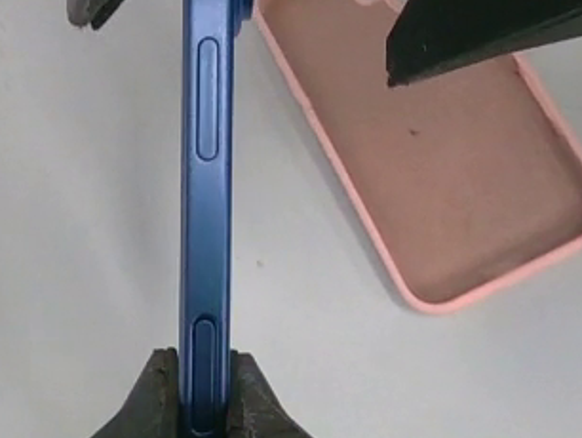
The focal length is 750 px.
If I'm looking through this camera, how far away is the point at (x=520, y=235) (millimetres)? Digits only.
268
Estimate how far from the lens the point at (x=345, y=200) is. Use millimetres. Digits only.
285
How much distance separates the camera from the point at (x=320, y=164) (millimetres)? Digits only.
290
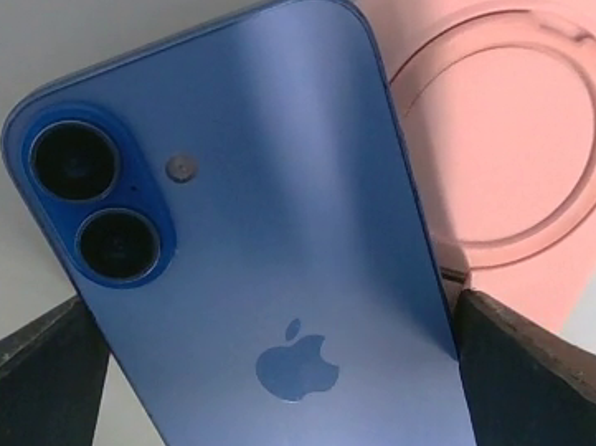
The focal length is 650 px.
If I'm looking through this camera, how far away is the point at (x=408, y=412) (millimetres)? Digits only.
144
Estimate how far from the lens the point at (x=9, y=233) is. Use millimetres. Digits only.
136
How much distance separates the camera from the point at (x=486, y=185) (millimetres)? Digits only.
134
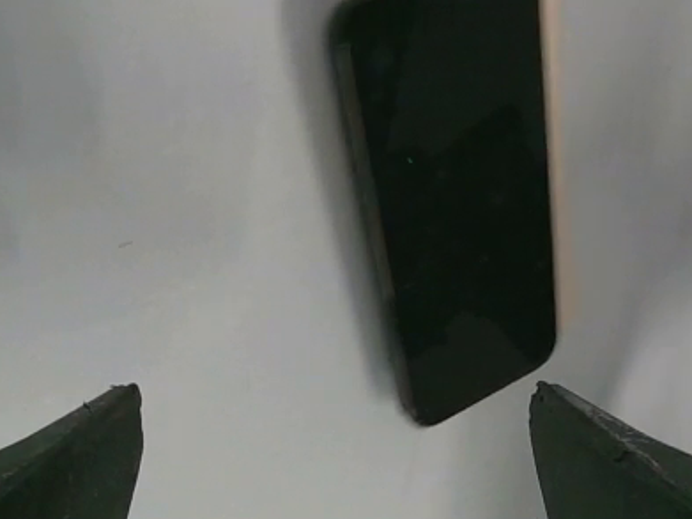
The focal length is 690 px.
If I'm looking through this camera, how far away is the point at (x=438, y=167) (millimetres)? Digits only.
224
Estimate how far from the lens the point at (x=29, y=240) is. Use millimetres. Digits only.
177
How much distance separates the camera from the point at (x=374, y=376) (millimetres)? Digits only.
250
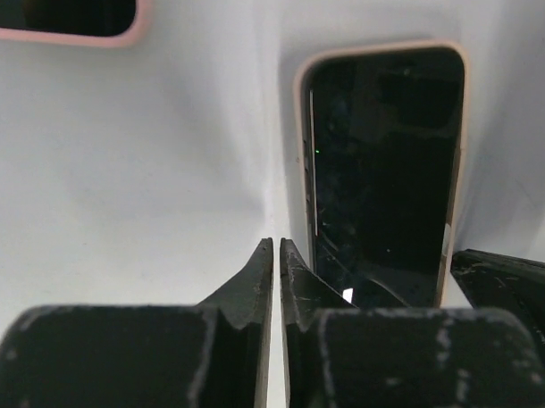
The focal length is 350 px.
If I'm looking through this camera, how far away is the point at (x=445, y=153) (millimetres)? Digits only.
155
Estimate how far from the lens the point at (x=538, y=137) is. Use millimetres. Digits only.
169
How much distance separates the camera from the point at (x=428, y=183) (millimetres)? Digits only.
160
